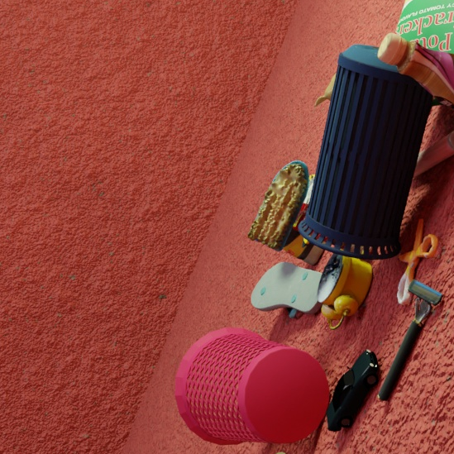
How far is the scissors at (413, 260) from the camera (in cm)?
94.5
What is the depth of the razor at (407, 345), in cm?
86.3
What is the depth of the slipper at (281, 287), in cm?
136.2
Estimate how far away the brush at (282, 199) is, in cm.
112.0
